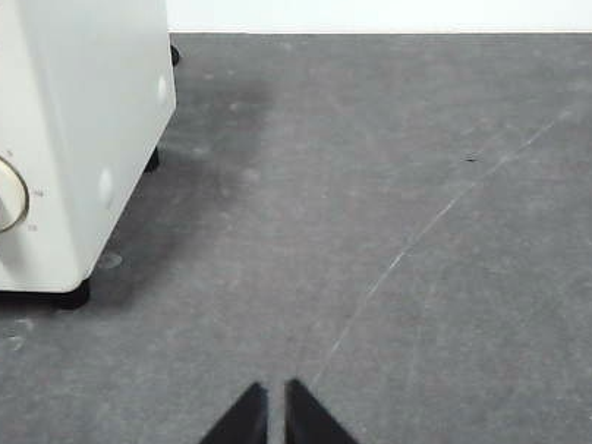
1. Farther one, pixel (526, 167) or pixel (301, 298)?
Pixel (526, 167)
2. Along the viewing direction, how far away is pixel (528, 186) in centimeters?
42.7 cm
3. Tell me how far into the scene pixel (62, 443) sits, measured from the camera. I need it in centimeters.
25.1 cm
